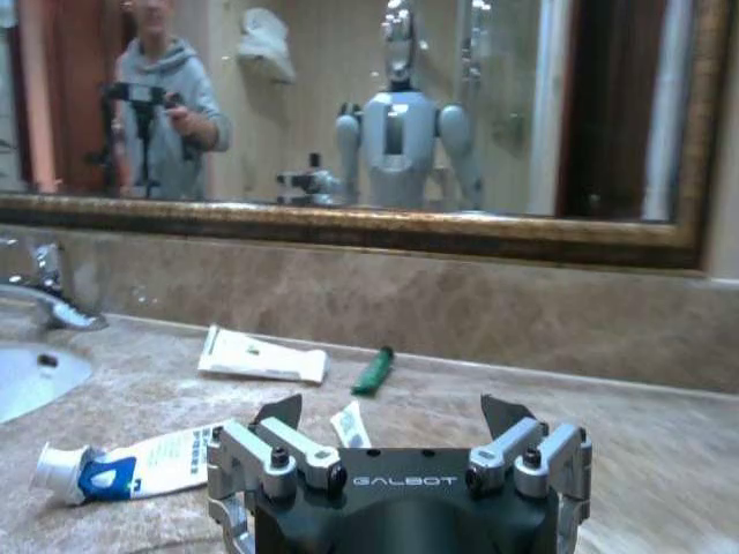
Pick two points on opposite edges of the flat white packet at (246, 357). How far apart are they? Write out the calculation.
Real span ≈ 17.7 cm
Edges: (203, 347), (323, 375)
Span in the image = sqrt((323 - 203)^2 + (375 - 347)^2) = 123 px
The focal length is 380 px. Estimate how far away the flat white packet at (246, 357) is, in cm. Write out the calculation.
Depth = focal length * real span / span in the image = 380 * 17.7 / 123 = 54.7 cm
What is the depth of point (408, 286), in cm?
60.9
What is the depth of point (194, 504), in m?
0.310
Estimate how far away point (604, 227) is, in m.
0.521
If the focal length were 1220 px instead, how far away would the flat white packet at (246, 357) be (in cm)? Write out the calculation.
Depth = focal length * real span / span in the image = 1220 * 17.7 / 123 = 175.6 cm
